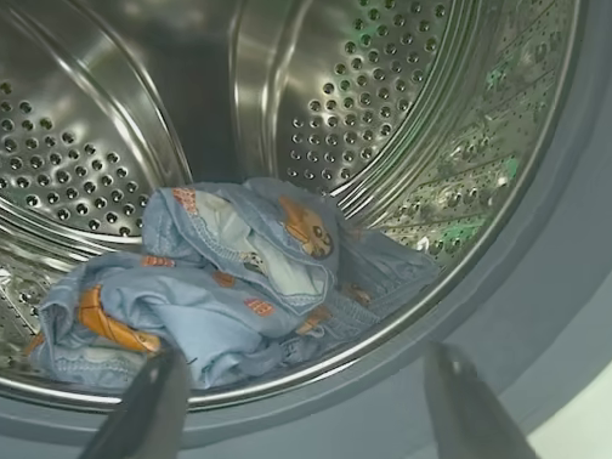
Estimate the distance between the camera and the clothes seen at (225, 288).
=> 0.280 m
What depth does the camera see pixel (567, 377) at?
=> 0.171 m
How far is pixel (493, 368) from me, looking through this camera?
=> 0.189 m
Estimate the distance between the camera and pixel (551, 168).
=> 0.180 m
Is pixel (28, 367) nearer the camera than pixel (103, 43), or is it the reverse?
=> pixel (28, 367)
